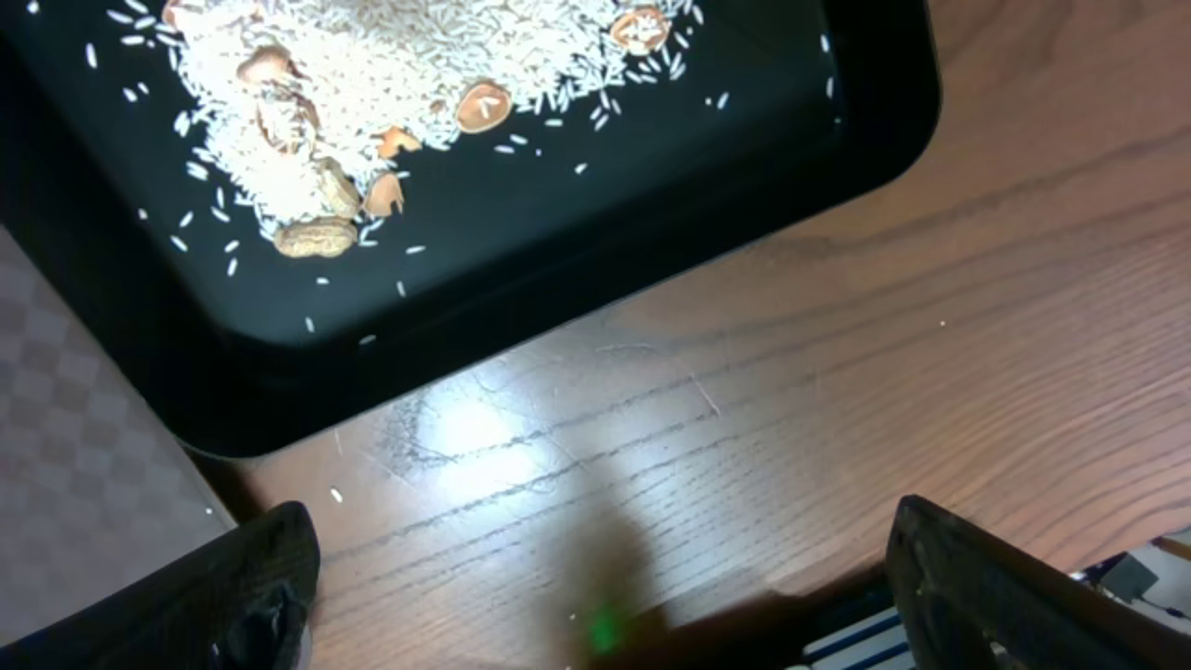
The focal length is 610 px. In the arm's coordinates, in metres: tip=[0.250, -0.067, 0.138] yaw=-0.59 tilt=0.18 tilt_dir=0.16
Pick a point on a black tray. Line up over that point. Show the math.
Black tray: at (548, 241)
Going straight down, the gripper lands at: (545, 336)
Gap right in the image ≈ 0.003 m
Gap up in the image ≈ 0.026 m
Image right, in the arm's axes = (cos(yaw), sin(yaw)) = (cos(-0.59), sin(-0.59)) = (0.831, -0.556)
Image up, in the arm's axes = (-sin(yaw), cos(yaw)) = (0.556, 0.831)
Move = gap right * image right + gap up * image up = 0.003 * (0.831, -0.556) + 0.026 * (0.556, 0.831) = (0.017, 0.020) m
New position = tip + move = (0.250, -0.067) + (0.017, 0.020) = (0.267, -0.047) m
Length of the move = sqrt(0.017^2 + 0.020^2) = 0.026 m
Already lined up (within 0.02 m)? 0.026 >= 0.02, so no
